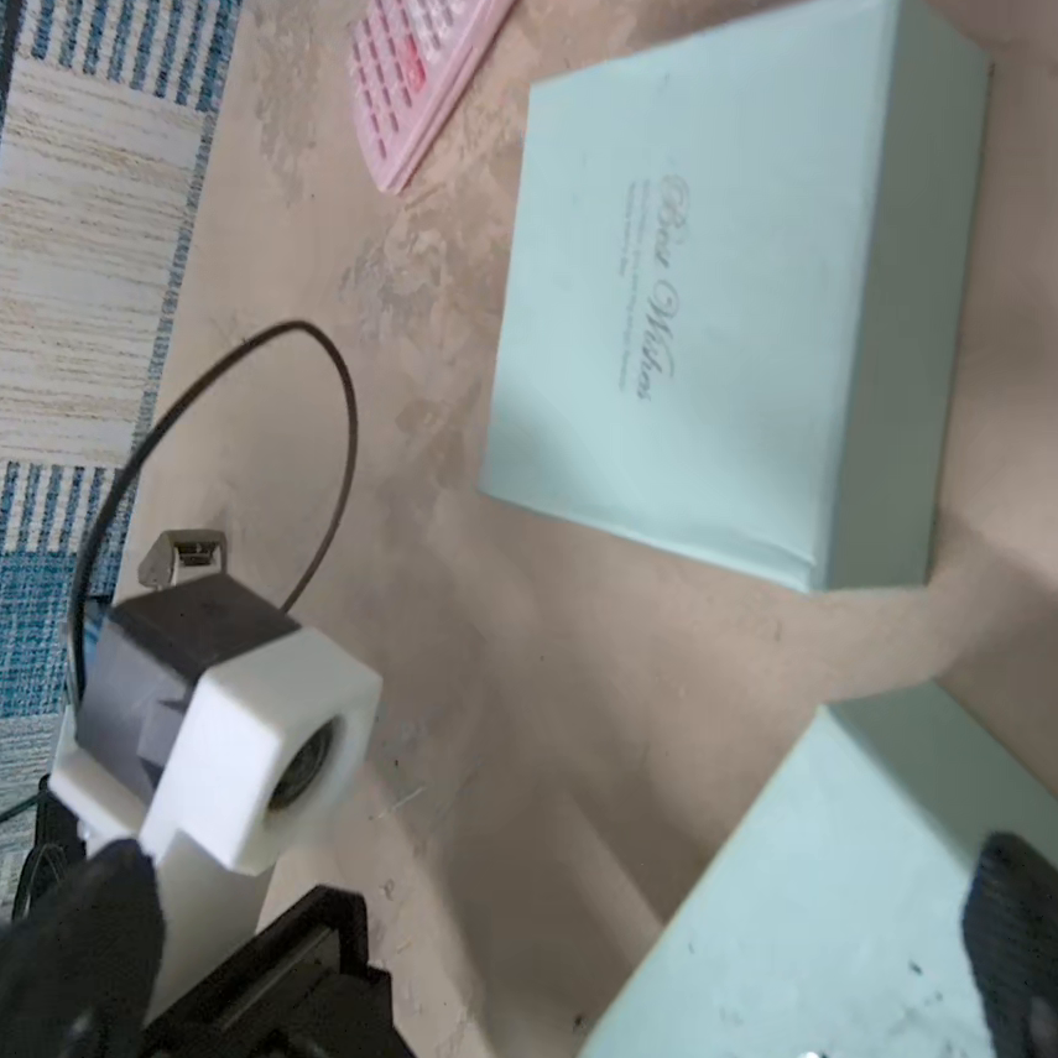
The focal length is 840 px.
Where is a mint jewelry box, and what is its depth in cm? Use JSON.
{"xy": [749, 170], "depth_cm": 14.7}
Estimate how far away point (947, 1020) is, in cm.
11.0
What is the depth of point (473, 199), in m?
0.281
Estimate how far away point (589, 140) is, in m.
0.181
